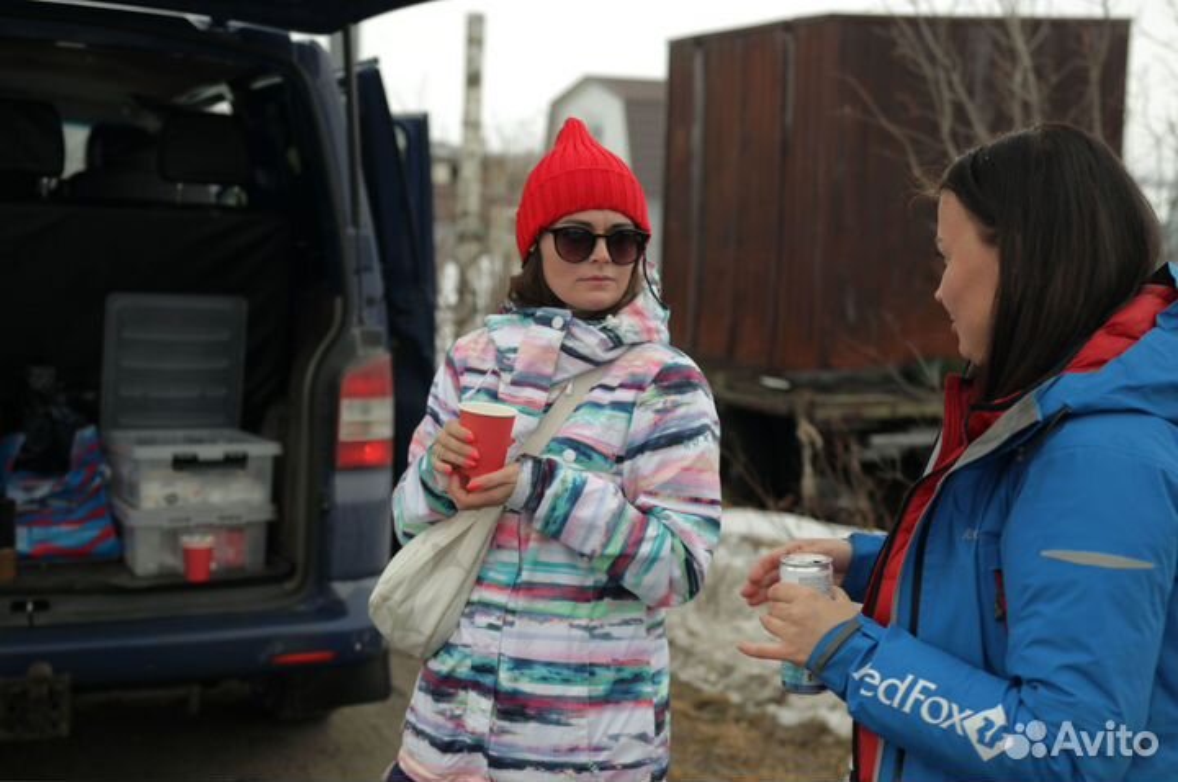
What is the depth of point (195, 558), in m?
3.969
